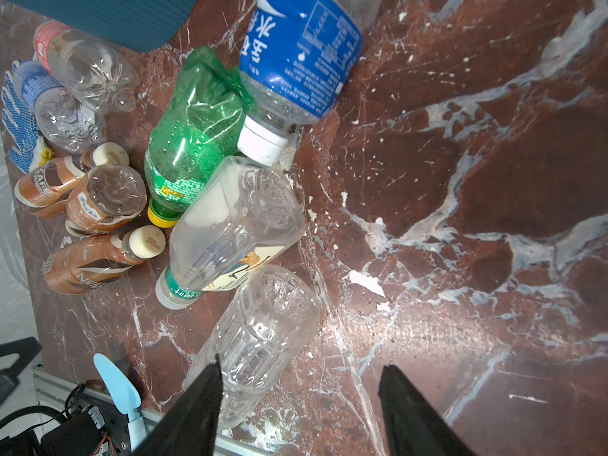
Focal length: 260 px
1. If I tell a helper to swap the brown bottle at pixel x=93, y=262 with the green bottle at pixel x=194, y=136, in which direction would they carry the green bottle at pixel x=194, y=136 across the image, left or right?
left
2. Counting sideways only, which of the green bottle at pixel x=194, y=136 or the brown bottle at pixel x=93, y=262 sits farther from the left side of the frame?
the green bottle
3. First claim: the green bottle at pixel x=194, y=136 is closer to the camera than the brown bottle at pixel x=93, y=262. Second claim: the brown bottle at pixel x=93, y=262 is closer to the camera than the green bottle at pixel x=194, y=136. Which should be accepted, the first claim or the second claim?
the first claim
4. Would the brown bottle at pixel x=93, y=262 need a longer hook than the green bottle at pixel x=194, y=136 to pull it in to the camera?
yes
